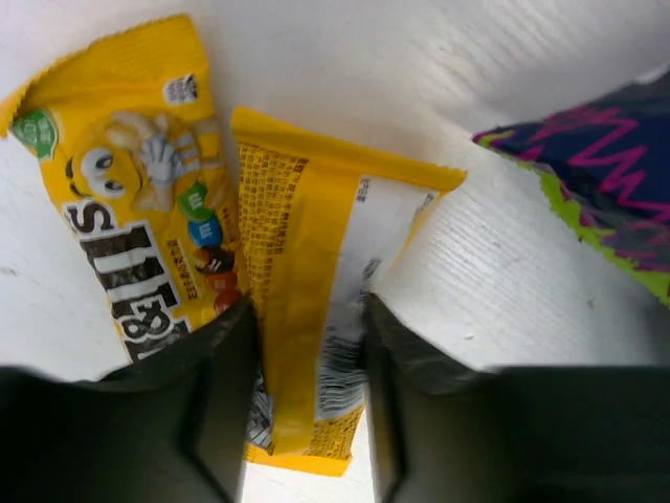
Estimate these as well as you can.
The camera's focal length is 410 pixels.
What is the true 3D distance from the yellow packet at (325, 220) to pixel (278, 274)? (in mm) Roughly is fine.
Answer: A string stretched from the yellow packet at (325, 220) to pixel (278, 274) would measure 21 mm.
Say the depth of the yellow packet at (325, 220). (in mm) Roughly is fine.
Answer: In this image, the depth of the yellow packet at (325, 220) is roughly 108 mm.
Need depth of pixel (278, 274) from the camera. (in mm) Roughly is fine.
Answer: Pixel (278, 274) lies at roughly 117 mm from the camera.
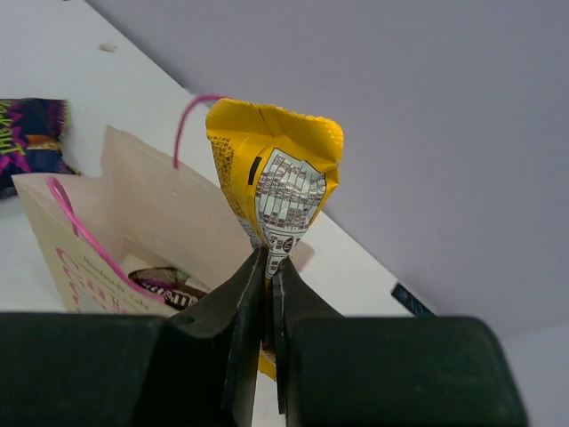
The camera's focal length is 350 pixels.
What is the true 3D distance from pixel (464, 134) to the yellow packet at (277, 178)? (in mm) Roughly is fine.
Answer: A string stretched from pixel (464, 134) to the yellow packet at (277, 178) would measure 384 mm.
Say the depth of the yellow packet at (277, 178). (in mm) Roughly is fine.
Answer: In this image, the depth of the yellow packet at (277, 178) is roughly 115 mm.
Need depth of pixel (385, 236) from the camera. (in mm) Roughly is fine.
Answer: Pixel (385, 236) lies at roughly 596 mm from the camera.
